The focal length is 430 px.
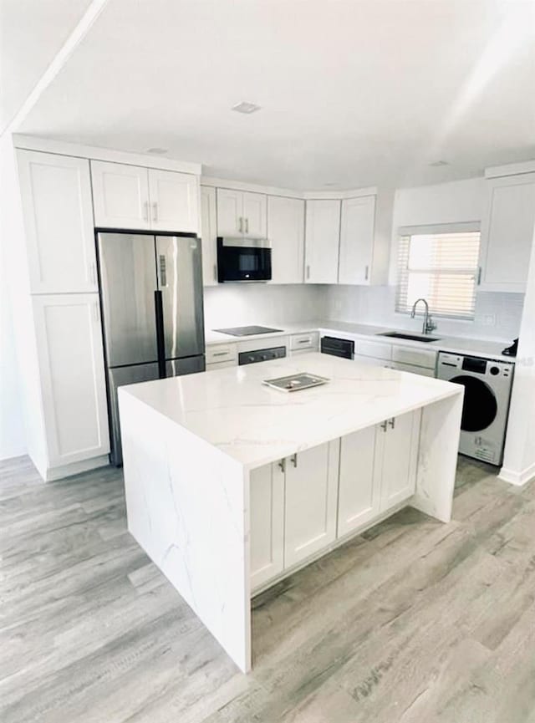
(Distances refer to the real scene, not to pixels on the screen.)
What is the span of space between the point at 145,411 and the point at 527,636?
2.00 m

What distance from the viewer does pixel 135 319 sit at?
3.27m

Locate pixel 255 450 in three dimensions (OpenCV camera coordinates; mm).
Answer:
(-45, 336, 1600)

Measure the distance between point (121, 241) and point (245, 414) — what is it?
186 cm

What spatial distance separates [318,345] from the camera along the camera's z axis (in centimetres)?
478

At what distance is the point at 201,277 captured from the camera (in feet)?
11.8

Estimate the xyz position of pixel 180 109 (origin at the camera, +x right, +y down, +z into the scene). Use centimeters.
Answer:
(-45, -131, 222)

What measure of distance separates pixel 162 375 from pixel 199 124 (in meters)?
1.86

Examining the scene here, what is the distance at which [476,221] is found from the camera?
12.7ft

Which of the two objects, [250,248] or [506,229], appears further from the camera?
[250,248]

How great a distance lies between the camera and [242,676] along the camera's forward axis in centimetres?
167

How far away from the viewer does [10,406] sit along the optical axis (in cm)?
357

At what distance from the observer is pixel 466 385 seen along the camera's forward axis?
11.5 feet

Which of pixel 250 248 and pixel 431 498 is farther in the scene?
pixel 250 248

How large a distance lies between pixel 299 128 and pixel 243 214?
1.74 m

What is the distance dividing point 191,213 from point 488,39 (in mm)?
2414

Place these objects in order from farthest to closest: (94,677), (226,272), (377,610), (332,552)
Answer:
(226,272) > (332,552) > (377,610) > (94,677)

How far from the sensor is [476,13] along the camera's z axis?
1379 mm

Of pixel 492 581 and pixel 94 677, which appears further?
pixel 492 581

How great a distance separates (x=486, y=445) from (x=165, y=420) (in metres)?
2.68

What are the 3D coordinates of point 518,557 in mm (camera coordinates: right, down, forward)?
(1393, 1085, 2365)

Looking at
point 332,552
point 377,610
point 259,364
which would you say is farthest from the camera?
point 259,364

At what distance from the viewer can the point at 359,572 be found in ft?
7.35
